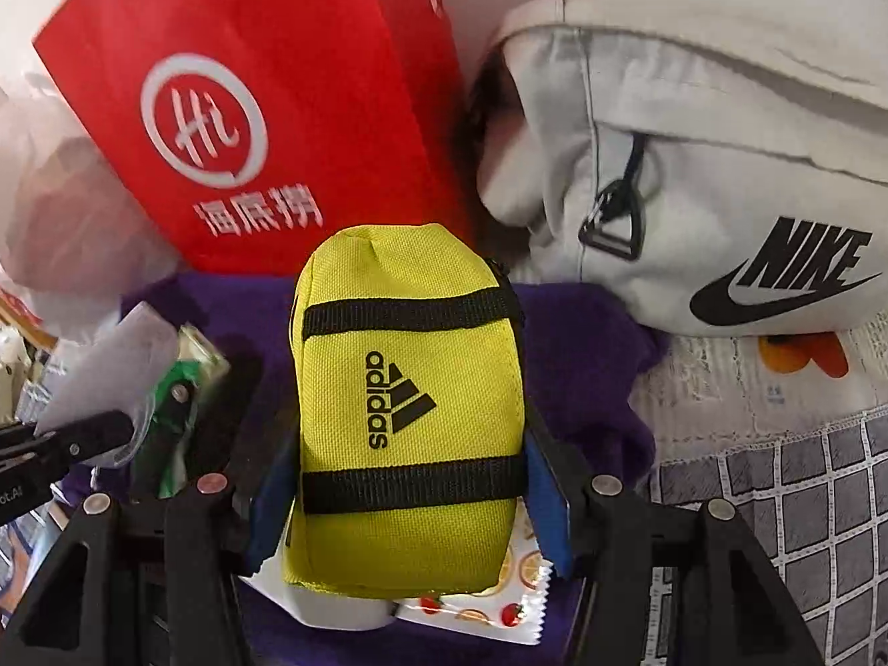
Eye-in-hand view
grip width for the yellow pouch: 2 inches
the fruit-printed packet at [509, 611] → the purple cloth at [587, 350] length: 5 inches
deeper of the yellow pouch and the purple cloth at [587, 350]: The purple cloth
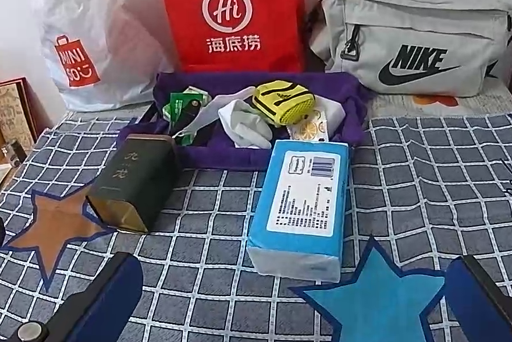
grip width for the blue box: 3 inches
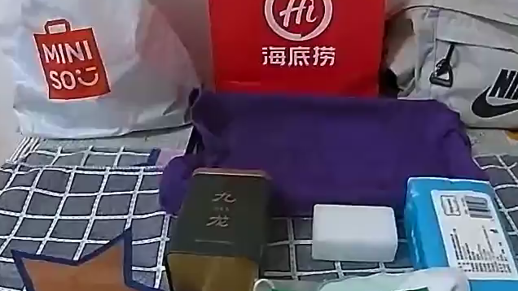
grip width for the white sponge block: 2 inches
